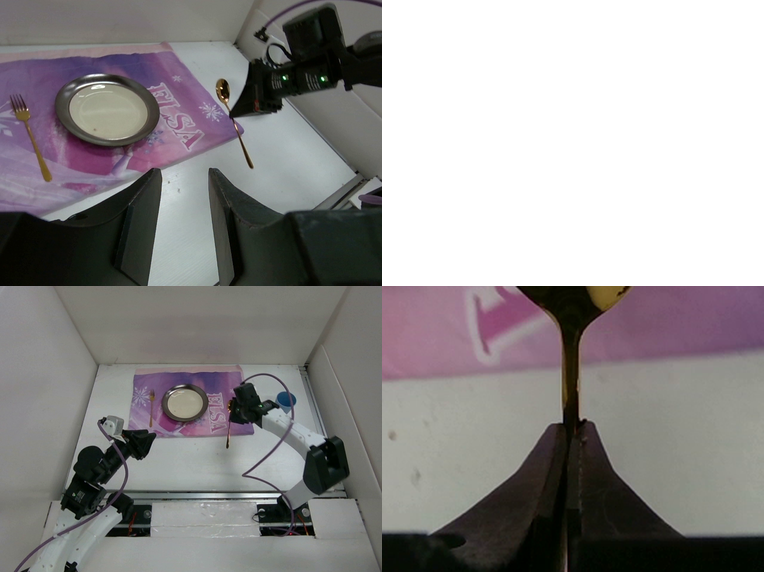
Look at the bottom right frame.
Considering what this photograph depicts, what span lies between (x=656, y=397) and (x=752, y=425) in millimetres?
45

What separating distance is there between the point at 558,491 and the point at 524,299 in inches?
6.64

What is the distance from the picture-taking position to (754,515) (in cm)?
26.8

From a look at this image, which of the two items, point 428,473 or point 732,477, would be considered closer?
point 732,477

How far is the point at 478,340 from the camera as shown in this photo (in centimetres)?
26.3

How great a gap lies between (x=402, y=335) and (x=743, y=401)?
6.60 inches

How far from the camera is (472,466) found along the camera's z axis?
30.7cm

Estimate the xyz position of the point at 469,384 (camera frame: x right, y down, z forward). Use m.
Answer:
(-0.053, -0.023, 0.289)

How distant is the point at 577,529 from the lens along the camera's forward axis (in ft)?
0.266

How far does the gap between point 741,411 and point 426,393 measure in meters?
0.162

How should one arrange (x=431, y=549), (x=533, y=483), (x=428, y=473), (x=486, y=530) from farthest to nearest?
1. (x=428, y=473)
2. (x=533, y=483)
3. (x=486, y=530)
4. (x=431, y=549)

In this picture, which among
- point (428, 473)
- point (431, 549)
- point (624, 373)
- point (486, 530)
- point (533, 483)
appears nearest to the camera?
point (431, 549)

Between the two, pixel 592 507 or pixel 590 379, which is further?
pixel 590 379

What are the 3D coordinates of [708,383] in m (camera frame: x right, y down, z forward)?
(0.062, -0.021, 0.251)

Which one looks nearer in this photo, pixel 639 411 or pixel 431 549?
pixel 431 549

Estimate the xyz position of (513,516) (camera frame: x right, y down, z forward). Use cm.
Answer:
(-0.9, 1.3, 8.6)

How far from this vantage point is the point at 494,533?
0.260 feet

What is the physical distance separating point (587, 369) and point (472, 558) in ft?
0.741

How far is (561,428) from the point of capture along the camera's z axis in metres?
0.138

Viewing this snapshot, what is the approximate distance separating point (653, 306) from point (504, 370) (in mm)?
84

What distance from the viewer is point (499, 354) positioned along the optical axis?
26.2 centimetres

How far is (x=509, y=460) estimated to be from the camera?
0.298 metres

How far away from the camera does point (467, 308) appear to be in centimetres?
26.0
